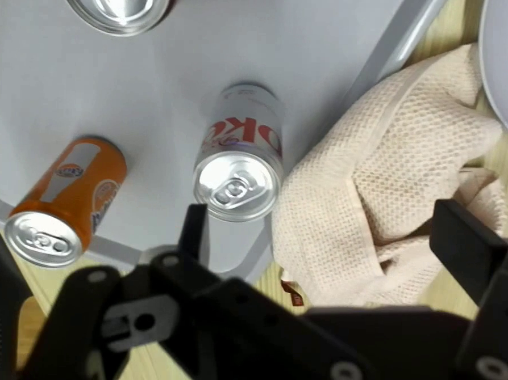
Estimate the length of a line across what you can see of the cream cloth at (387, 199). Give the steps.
True span ≈ 21.4 cm
Edges: (289, 278), (489, 118)
Span in pixels = √((489 − 289)² + (278 − 118)²) = 256 px
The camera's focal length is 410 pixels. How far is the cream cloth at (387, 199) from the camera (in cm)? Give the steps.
Depth = focal length × true span ÷ span in pixels = 410 × 21.4 ÷ 256 = 34.3 cm
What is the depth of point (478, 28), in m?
0.276
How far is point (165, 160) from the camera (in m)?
0.369
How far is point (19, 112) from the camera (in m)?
0.354
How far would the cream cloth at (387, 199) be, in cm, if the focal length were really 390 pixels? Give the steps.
Depth = focal length × true span ÷ span in pixels = 390 × 21.4 ÷ 256 = 32.6 cm
